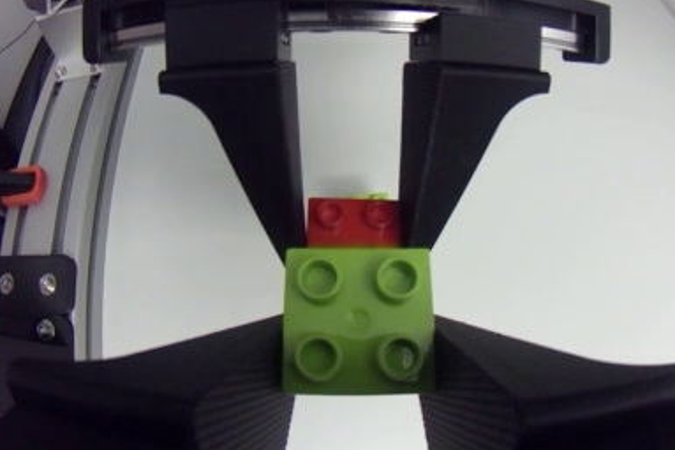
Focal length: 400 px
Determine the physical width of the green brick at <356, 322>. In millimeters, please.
32 millimeters
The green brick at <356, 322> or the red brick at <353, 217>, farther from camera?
My answer is the red brick.
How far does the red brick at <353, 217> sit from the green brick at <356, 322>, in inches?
Straight line: 2.1 inches.
